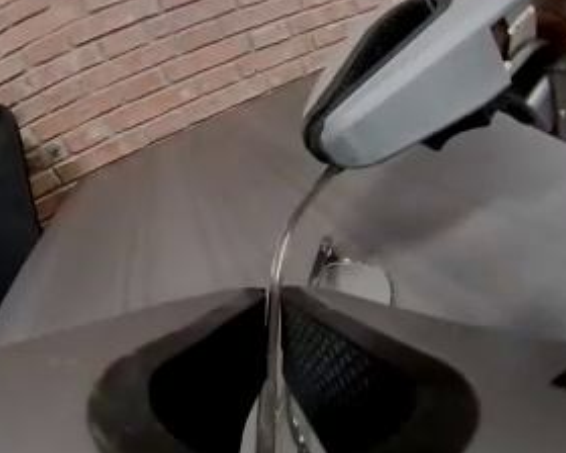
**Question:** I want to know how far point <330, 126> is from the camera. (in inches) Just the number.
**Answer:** 4.2

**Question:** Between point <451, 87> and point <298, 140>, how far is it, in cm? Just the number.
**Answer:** 34.4

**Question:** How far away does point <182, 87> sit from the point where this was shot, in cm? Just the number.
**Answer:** 69.5

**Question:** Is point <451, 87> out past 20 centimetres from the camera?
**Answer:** no

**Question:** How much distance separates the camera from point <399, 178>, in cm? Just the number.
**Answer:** 27.8

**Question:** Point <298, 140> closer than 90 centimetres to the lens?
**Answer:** yes

